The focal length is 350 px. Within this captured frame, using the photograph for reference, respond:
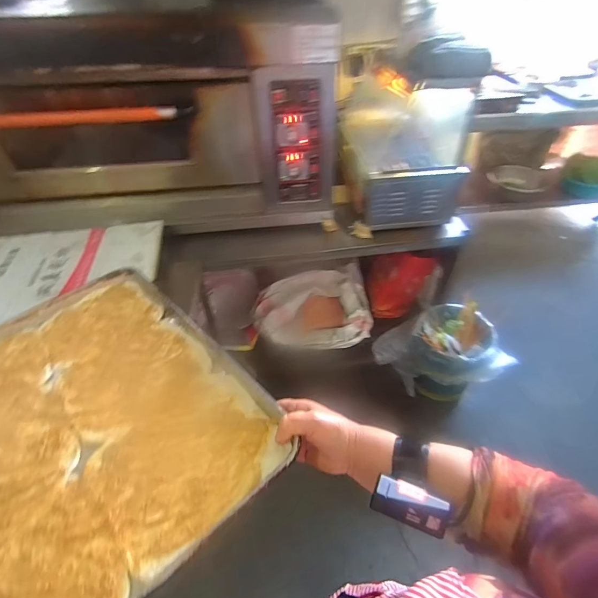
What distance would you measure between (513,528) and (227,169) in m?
1.192

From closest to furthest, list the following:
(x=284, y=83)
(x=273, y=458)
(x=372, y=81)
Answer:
(x=273, y=458) → (x=284, y=83) → (x=372, y=81)

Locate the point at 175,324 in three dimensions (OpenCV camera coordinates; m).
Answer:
(-0.209, 0.043, 0.611)

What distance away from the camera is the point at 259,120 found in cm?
108.6

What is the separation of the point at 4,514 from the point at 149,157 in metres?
1.091

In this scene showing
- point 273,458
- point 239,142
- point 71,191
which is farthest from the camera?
point 71,191

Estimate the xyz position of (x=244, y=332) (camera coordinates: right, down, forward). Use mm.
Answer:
(-226, 143, 1515)

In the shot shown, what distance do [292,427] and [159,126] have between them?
1095 millimetres

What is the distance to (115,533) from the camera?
34.7 centimetres

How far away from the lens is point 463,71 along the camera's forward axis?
0.962 metres

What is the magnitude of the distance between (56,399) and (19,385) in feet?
0.322

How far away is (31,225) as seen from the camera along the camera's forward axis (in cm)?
129.0

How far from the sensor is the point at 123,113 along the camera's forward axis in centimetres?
101.1

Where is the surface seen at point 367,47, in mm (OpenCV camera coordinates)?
(315, -1132, 1610)

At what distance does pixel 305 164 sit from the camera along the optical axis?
1.186 m

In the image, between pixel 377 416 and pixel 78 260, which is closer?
pixel 78 260

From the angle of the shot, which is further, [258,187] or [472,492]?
[258,187]

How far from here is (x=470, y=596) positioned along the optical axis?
0.230 m

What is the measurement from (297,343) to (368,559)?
2.728ft

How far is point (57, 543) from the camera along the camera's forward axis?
0.351 m

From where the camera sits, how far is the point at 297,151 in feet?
3.795

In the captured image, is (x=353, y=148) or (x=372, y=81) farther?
(x=372, y=81)

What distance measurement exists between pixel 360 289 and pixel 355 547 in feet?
3.327
